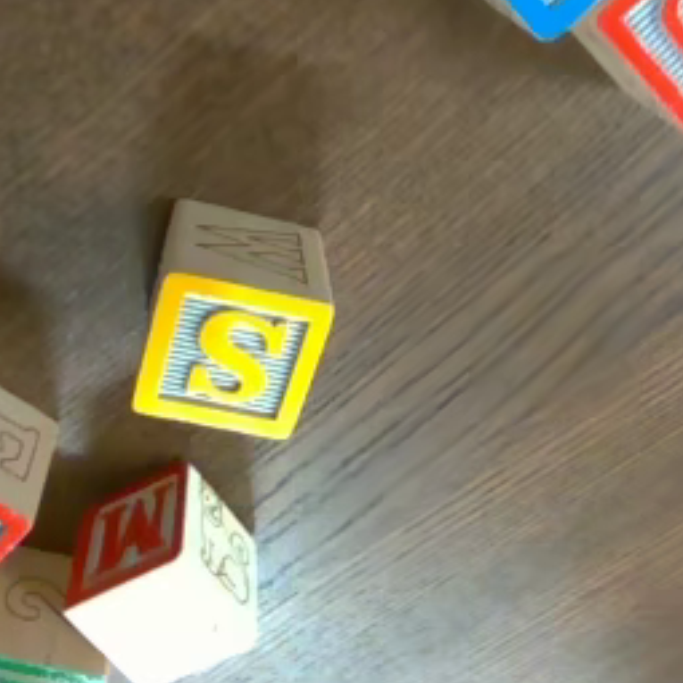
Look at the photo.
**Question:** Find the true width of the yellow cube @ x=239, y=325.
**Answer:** About 1.2 inches

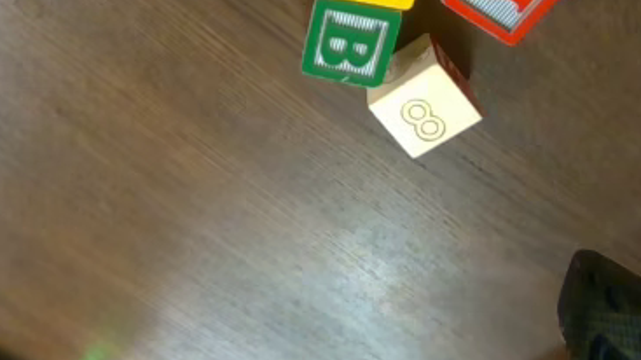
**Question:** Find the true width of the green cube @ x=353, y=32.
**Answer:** About 1.2 inches

